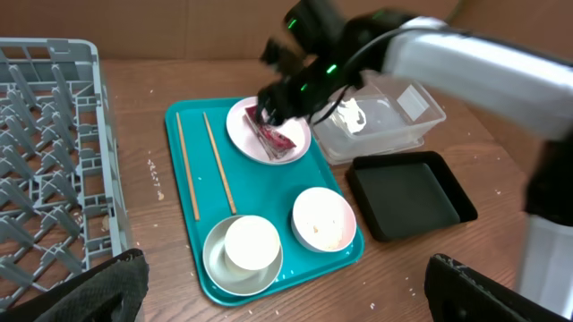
| camera range to the spot at pixel (265, 157) | 59.2 centimeters |
| the spot at pixel (364, 110) distance to camera | 78.7 centimeters |
| range to the spot at pixel (113, 123) | 52.9 centimeters |
